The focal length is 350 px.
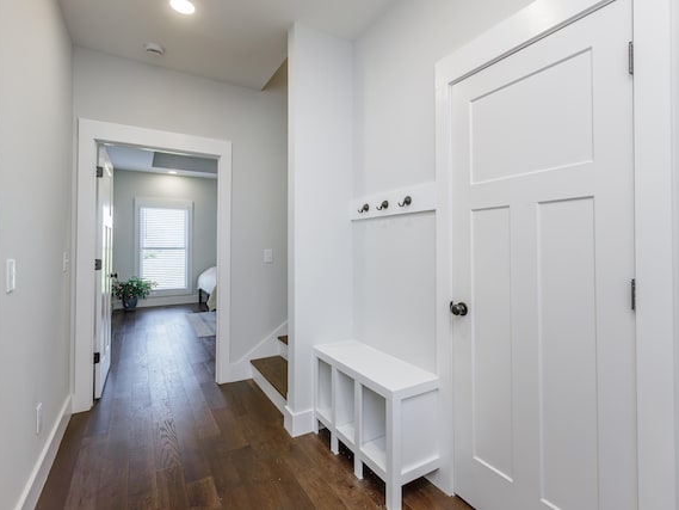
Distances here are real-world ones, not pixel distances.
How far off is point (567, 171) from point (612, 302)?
17.7 inches

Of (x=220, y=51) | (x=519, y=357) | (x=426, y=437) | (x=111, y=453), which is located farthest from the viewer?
(x=220, y=51)

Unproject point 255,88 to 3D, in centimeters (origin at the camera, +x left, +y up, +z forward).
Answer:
(73, 147, 318)

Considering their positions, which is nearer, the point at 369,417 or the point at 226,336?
the point at 369,417

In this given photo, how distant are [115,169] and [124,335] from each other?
341 cm

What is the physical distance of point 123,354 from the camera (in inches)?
151

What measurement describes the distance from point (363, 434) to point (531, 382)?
0.89 metres

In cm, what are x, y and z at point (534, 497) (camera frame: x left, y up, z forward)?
(-72, -90, 128)

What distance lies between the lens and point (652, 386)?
0.96 meters

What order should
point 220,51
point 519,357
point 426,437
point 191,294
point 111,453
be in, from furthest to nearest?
point 191,294
point 220,51
point 111,453
point 426,437
point 519,357

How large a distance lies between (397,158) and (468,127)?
50 cm

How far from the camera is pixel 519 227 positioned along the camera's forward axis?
4.31ft

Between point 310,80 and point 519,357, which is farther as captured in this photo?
point 310,80

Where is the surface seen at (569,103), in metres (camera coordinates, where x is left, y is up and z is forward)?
(-0.78, 0.51, 1.15)

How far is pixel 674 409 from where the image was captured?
0.92 meters

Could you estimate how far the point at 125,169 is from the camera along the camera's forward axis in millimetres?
6543

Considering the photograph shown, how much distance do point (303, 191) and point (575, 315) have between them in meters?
1.61

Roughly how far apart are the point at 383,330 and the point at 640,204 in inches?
55.0

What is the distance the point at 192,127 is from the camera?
294 cm

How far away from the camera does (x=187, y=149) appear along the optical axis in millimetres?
2913

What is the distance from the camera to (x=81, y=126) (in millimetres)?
2578

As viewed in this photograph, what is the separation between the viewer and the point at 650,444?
96 cm

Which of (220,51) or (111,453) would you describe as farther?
(220,51)
